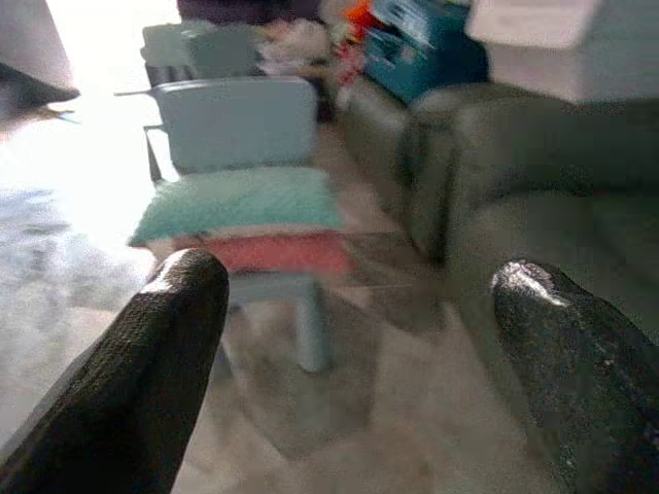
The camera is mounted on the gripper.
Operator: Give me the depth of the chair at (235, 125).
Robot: 996 mm
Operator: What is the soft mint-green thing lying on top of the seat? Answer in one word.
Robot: Cushion
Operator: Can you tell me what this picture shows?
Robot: A blurry view of a room where a plastic chair stacked with cushions stands on a pale floor beside a dark sofa, with bright light coming in behind.
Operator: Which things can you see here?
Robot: I can see plastic chairs, green and red cushions, a dark sofa, a teal object and a pale box-like object on the sofa, a pale floor, and two dark gripper fingers.
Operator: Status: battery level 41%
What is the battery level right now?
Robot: The battery level is 41%.
